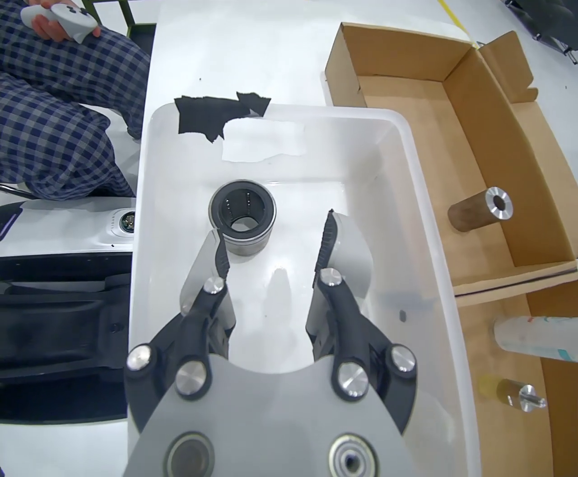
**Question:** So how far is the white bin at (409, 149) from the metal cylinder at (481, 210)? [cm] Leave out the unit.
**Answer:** 13.7

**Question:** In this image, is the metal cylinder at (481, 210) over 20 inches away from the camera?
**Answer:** No.

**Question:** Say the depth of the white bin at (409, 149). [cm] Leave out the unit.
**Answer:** 16.4

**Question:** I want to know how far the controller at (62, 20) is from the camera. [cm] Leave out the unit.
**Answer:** 30.4

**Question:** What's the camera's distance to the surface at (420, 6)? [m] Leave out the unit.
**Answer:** 1.611

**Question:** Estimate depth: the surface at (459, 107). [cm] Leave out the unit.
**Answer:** 30.7

